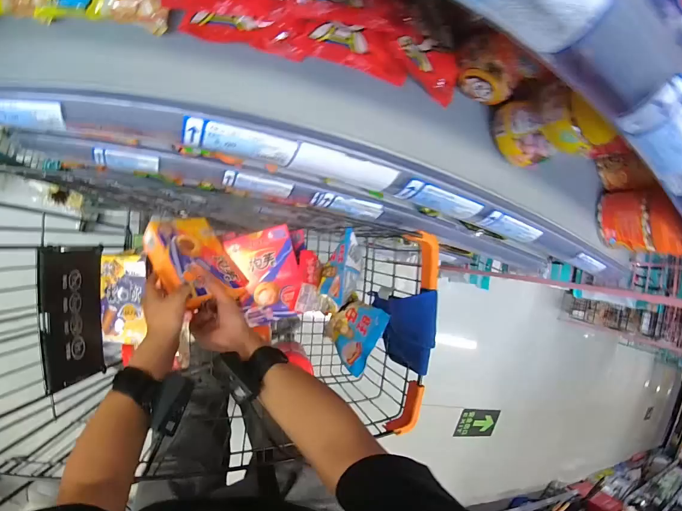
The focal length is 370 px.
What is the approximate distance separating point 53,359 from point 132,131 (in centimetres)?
39.9

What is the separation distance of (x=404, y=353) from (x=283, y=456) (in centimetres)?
27.5

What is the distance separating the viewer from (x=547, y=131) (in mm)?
294

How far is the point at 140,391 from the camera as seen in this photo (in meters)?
0.345

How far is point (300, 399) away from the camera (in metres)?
0.417

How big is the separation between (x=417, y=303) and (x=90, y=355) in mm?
558

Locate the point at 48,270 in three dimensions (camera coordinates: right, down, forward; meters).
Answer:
(-0.430, 0.017, 0.425)

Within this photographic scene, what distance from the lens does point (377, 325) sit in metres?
0.630

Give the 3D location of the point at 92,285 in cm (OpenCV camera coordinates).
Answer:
(-42.9, 4.8, 53.9)

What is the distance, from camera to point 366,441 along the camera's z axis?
36.0 cm

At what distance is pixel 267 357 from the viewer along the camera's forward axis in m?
0.459

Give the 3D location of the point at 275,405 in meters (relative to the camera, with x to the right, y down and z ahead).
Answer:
(-0.074, 0.182, 0.419)

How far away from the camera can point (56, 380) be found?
428 millimetres

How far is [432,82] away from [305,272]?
0.410m

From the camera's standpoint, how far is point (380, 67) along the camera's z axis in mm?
299

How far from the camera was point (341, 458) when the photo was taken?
1.130 ft
